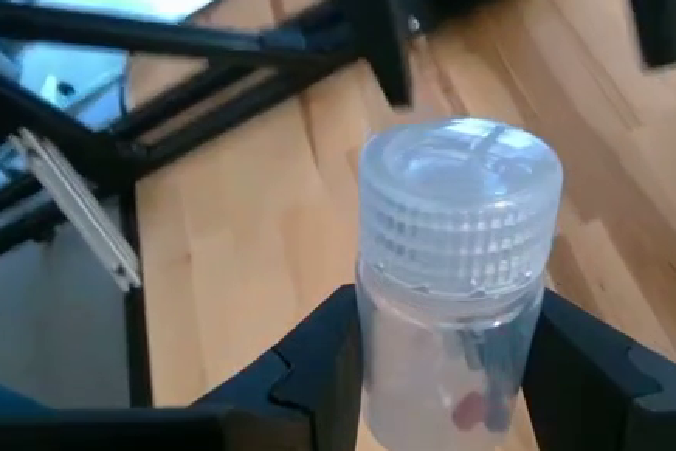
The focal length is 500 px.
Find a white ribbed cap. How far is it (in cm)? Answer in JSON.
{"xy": [461, 175], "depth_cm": 7.8}
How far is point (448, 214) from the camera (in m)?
0.07
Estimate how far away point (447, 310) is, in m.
0.08
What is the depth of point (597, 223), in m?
0.33
